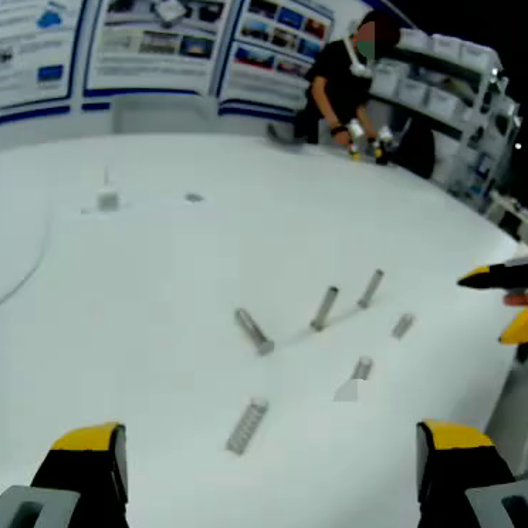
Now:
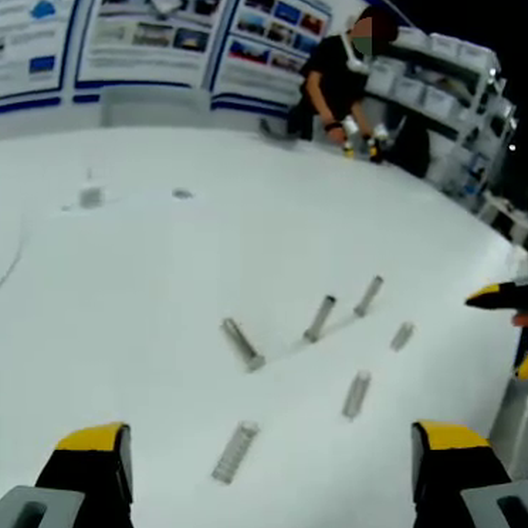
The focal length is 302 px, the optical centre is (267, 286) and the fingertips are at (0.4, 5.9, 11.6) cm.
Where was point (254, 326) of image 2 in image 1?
[263, 316]
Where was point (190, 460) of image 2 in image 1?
[205, 435]
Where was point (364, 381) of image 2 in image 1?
[366, 366]
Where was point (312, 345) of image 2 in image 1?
[318, 333]
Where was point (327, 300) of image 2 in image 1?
[330, 290]
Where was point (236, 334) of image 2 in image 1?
[247, 321]
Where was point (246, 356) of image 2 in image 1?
[256, 341]
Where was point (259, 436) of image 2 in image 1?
[268, 413]
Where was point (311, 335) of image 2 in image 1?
[317, 324]
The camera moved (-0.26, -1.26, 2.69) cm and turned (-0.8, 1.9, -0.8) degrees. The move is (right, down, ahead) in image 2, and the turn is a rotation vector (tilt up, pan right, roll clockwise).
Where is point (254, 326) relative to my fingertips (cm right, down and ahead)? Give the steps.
Same point in image 1: (263, 316)
Lens distortion: too large to triangulate
Depth by eye ≈ 31.2 cm
Right of the camera = (x − centre x) × depth ÷ focal length = (254 − 267) × 31.2 ÷ 302 = -1.3 cm
Down from the camera = (y − centre y) × depth ÷ focal length = (326 − 286) × 31.2 ÷ 302 = 4.1 cm
From the fingertips = (right, down, depth) − fingertips = (-1.3, 4.1, 31.2) − (0.4, 5.9, 11.6) = (-1.7, -1.8, 19.6) cm
Between the fingers? no
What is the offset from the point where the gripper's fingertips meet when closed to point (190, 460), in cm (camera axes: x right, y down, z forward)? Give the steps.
Same point in image 1: (205, 435)
Lens distortion: too large to triangulate
Depth by eye ≈ 18.9 cm
Right of the camera ≈ -5.6 cm
Down from the camera ≈ 12.7 cm
From the fingertips = (right, down, depth) − fingertips = (-5.6, 12.7, 18.9) − (0.4, 5.9, 11.6) = (-6.0, 6.8, 7.3) cm
Between the fingers? no
